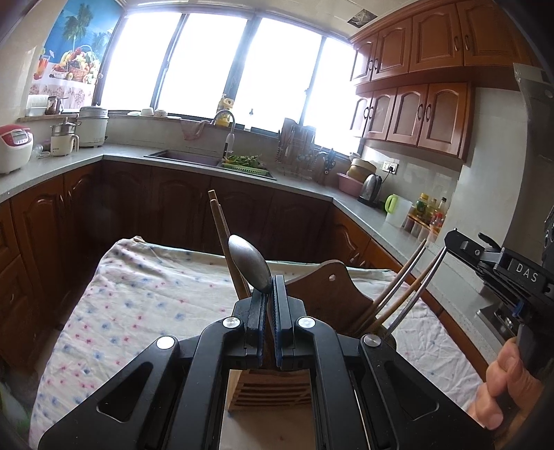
- Range to the metal spoon at (249, 261), in m?
- roughly 0.10m
- From where this photo was taken, how far away is the surface at (126, 70), in m?
- roughly 1.26m
- What's the camera depth reading for the thin metal rod at (416, 296), in m?
- roughly 0.15m
- I want the depth gap: how far behind the wooden utensil holder at (271, 387) is the kettle at (370, 188), in m?
- roughly 1.17m
- For this photo, is the flowered cloth at (138, 294) or the grey counter at (305, 187) closer to the camera?
- the flowered cloth
- Measure how far the metal spoon at (249, 261) and the kettle at (370, 188) are from each other. I need it in m.
- roughly 1.44m
- Is it the case that the surface at (309, 207) lies farther from the camera than the surface at (342, 188)?
- no
- Tell me the distance from the camera to the surface at (239, 148). I need it in m.
- roughly 1.54m
